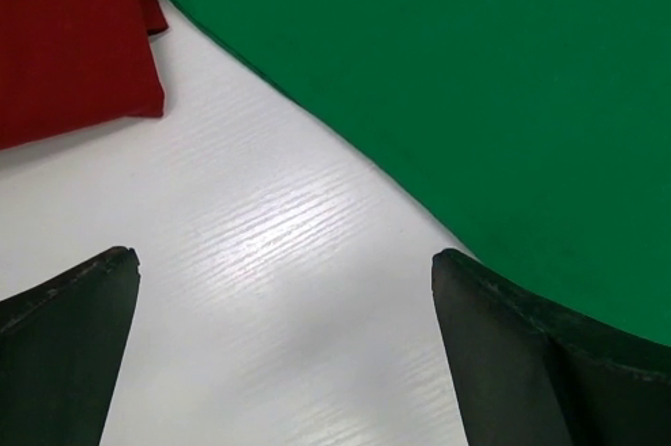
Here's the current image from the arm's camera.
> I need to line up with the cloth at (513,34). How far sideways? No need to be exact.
Right: 0.13 meters.
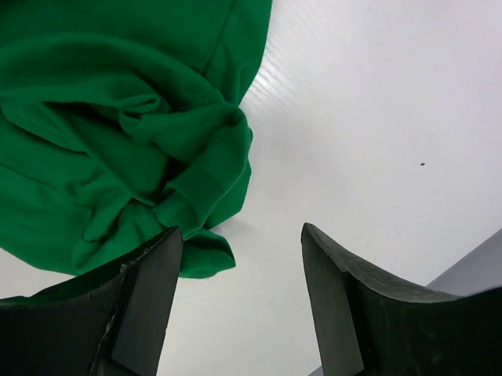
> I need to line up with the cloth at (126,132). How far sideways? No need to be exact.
Left: 0.06 meters.
